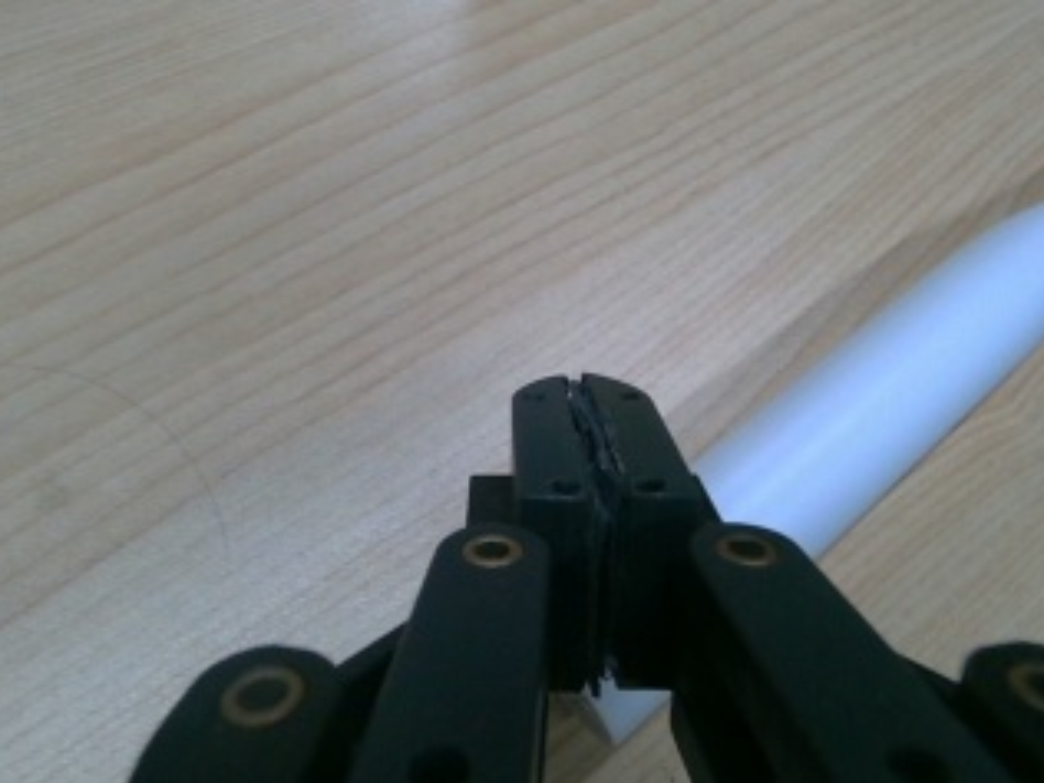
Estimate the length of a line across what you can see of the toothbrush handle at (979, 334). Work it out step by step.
Physical size ≈ 2.5 cm
Edges: (932, 275), (1009, 370)
Size in pixels = sqrt((1009 - 932)^2 + (370 - 275)^2) = 122 px
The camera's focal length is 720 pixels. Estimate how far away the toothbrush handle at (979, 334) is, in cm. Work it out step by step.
Distance = focal length * physical size / size in pixels = 720 * 2.5 / 122 = 14.8 cm
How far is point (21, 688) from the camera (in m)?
0.115
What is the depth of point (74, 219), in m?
0.151
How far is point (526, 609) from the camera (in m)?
0.064
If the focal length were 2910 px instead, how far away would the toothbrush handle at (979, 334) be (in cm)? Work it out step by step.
Distance = focal length * physical size / size in pixels = 2910 * 2.5 / 122 = 59.6 cm
